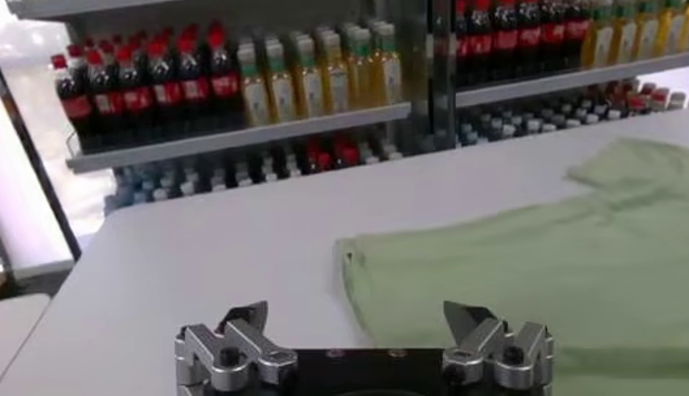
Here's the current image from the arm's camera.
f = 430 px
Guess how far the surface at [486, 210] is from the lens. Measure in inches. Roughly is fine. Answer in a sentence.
The surface at [486, 210] has a depth from the camera of 20 inches.
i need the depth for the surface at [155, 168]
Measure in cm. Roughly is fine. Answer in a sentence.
The depth of the surface at [155, 168] is 129 centimetres.
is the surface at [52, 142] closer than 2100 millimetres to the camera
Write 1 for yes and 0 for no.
1
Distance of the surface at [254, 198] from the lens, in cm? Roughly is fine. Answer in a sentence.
The surface at [254, 198] lies at roughly 59 centimetres from the camera.
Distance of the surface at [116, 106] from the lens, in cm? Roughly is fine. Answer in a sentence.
In this image, the depth of the surface at [116, 106] is roughly 101 centimetres.
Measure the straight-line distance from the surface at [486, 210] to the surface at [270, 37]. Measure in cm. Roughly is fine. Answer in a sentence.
The straight-line distance between the surface at [486, 210] and the surface at [270, 37] is 85 centimetres.
